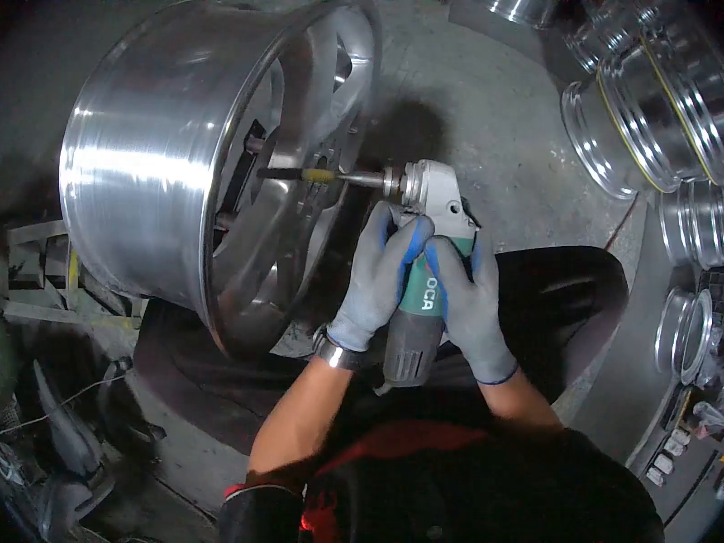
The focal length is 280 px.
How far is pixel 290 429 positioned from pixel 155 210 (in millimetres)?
264

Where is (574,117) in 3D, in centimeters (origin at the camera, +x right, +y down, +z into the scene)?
(71.3, -52.7, 61.9)

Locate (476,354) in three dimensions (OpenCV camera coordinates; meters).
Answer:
(0.124, 0.089, 0.273)

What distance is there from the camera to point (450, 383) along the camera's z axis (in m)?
0.366

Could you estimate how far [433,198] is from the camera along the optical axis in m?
0.238

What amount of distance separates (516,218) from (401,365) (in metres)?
0.608

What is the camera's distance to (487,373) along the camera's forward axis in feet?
0.890

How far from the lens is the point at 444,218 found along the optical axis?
0.784ft

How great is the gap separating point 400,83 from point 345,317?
28.53 inches

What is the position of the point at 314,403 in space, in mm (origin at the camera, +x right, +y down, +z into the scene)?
(-52, 144, 276)

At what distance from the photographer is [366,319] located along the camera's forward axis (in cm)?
28.0

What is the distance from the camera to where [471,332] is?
261 mm

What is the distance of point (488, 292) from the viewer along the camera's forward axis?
0.845 ft

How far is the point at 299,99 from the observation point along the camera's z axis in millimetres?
217

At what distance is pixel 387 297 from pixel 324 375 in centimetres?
11.0

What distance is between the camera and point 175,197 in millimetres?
170
